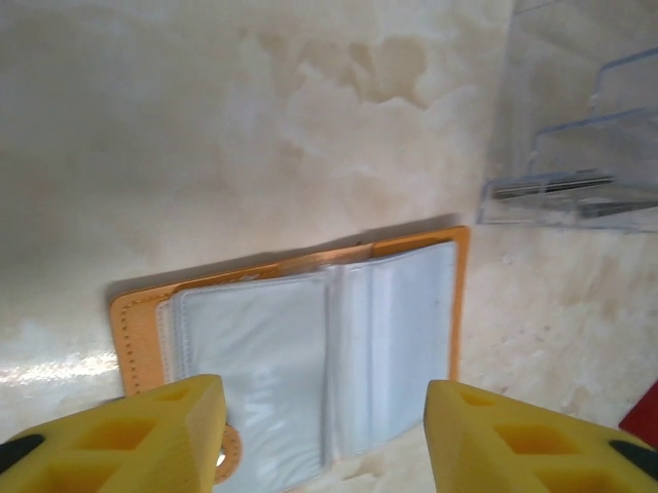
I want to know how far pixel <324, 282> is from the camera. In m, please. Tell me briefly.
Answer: 0.157 meters from the camera.
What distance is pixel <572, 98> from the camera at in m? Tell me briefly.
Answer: Around 0.231 meters.
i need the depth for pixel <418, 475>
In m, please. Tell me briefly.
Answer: Somewhere near 0.233 meters.
